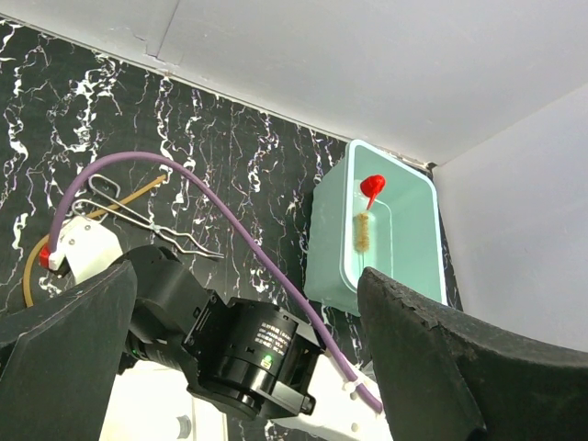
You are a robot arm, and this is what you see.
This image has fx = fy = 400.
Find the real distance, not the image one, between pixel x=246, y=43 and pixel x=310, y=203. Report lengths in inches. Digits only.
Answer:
12.7
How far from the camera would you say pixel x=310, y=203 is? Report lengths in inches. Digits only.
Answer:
31.7
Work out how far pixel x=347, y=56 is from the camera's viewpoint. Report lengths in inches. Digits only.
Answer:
30.6
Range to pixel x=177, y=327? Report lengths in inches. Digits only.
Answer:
10.5
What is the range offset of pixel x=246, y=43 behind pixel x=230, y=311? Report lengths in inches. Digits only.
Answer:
16.3
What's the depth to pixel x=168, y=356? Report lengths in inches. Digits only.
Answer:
11.5
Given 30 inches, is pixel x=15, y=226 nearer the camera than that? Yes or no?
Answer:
yes
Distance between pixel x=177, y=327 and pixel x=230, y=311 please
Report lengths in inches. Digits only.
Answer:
2.0
